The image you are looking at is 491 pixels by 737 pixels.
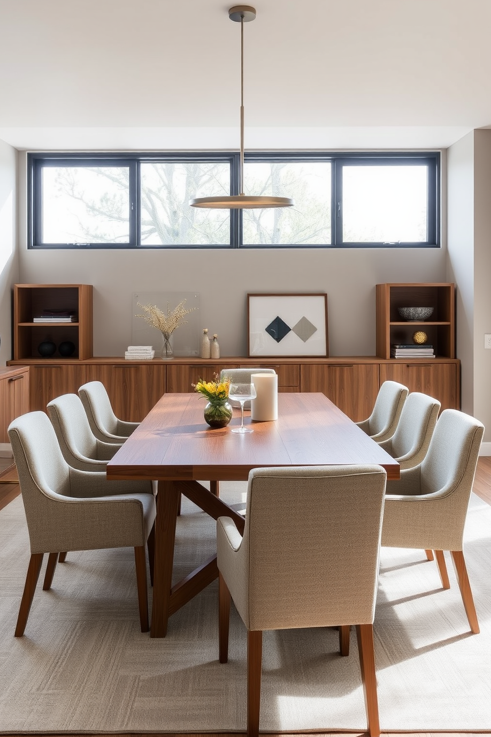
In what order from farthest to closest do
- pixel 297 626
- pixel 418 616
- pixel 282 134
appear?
1. pixel 282 134
2. pixel 418 616
3. pixel 297 626

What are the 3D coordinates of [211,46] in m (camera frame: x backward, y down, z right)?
(-3.61, -1.81, -0.19)

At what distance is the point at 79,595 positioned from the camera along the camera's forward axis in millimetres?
2944

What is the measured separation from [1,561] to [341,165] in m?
4.61

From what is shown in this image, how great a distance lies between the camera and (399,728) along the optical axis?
2.02m

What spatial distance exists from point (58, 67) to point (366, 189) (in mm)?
3256

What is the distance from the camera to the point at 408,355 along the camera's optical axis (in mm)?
5793

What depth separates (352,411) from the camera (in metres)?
5.64

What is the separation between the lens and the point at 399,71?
3.99m

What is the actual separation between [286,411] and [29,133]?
3500 millimetres

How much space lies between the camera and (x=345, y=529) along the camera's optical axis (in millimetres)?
1861

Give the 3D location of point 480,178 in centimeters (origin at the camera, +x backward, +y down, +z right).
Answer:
(-549, -162, 200)

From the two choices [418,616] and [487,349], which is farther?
[487,349]

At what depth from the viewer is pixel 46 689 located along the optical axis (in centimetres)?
220

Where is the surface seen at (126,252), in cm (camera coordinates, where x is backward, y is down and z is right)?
(-608, -110, -113)

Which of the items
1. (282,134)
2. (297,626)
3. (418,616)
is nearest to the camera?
(297,626)

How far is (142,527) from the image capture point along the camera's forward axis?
8.39 ft

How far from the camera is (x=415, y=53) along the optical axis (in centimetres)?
370

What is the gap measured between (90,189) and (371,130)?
105 inches

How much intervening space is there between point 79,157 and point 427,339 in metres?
3.75

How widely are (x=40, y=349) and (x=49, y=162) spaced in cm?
180

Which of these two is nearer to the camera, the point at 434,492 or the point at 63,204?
the point at 434,492
